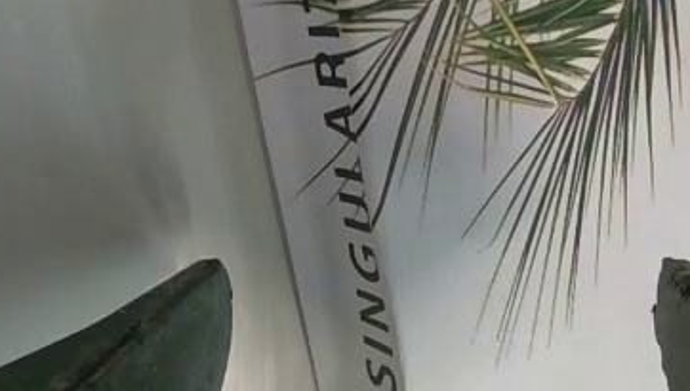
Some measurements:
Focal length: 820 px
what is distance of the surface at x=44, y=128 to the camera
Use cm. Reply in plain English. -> The depth of the surface at x=44, y=128 is 14.5 cm.
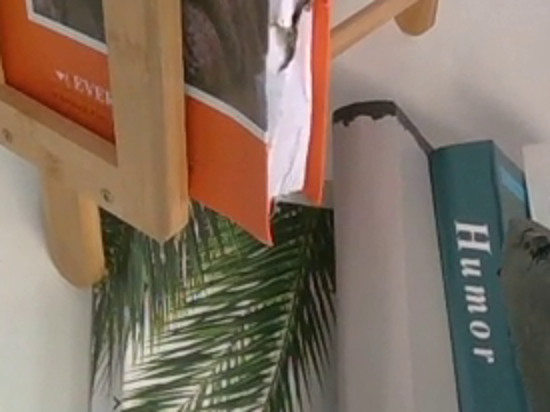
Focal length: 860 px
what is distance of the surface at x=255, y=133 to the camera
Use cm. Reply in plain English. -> The depth of the surface at x=255, y=133 is 31.2 cm.
